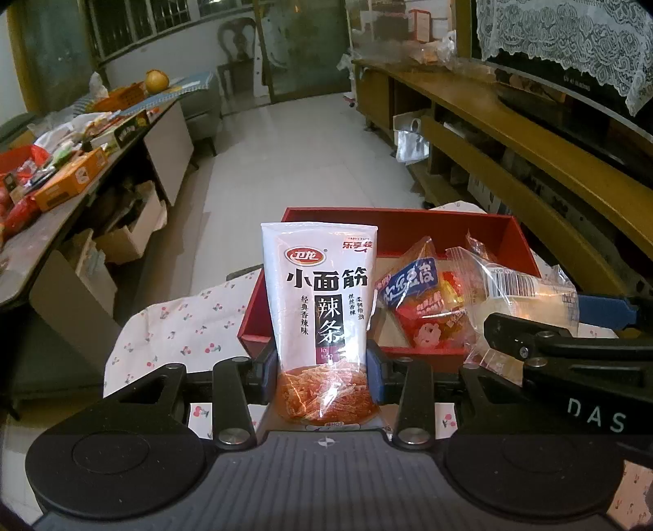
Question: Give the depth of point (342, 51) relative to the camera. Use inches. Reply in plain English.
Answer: Point (342, 51) is at a depth of 81.1 inches.

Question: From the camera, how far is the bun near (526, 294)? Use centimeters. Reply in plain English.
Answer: The distance from the camera to the bun near (526, 294) is 13.4 centimeters.

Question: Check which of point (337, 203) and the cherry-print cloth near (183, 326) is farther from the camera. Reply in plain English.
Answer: When point (337, 203) and the cherry-print cloth near (183, 326) are compared by camera distance, the farther is point (337, 203).

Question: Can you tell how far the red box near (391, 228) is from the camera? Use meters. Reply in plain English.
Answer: In this image, the depth of the red box near (391, 228) is roughly 0.361 meters.

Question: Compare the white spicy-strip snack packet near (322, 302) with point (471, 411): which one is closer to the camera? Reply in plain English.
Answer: The nearer to the camera, of the white spicy-strip snack packet near (322, 302) and point (471, 411), is point (471, 411).

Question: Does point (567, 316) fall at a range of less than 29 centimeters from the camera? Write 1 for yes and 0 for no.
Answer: 1

